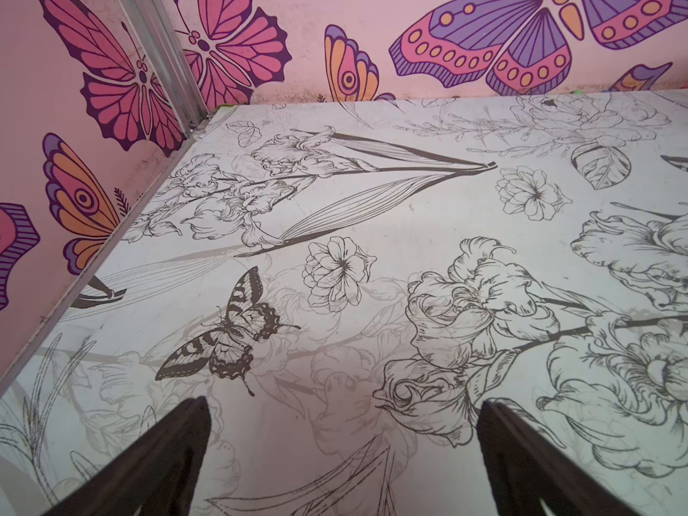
Operator: Tell me if the surface at (193, 420) is farther away than the surface at (24, 368). (Y/N)
Robot: N
Operator: Between the surface at (210, 457) and the surface at (533, 139), what's closest to the camera?
Robot: The surface at (210, 457)
Operator: So how far away from us is the surface at (442, 69) in this picture?
Robot: 347 millimeters
